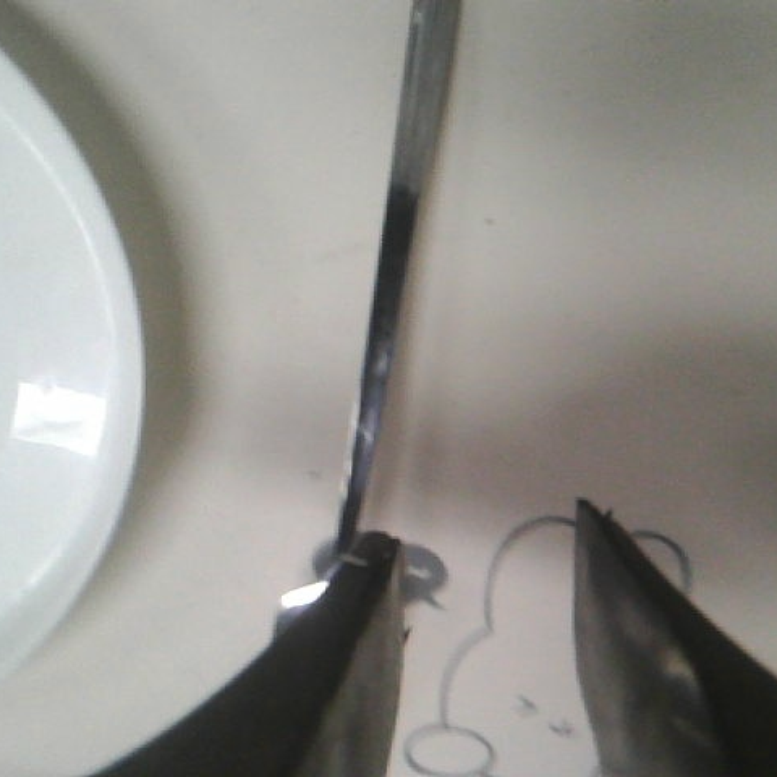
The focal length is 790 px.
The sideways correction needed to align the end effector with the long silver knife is 1.9 centimeters to the left.
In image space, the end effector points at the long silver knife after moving up.
